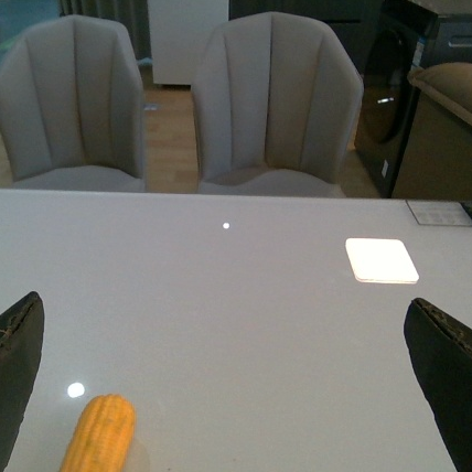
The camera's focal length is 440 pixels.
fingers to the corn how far 33.0 cm
